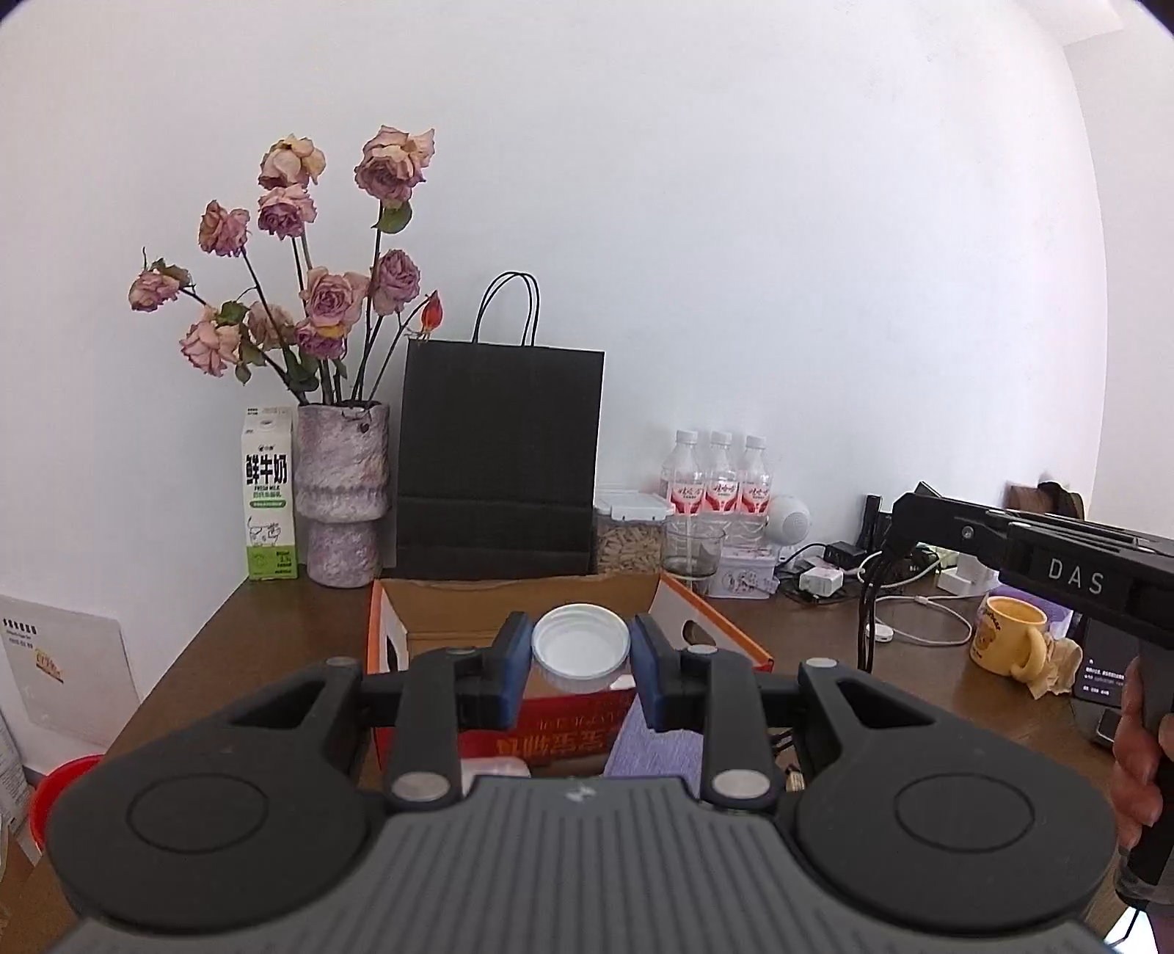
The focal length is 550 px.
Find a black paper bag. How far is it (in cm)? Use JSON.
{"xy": [499, 425], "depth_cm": 69.5}
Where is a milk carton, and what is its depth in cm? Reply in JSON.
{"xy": [266, 439], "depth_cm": 64.3}
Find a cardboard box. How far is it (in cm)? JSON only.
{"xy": [417, 617], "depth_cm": 57.1}
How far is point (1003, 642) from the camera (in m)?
0.525
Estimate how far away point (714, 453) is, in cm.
84.6
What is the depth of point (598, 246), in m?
0.773
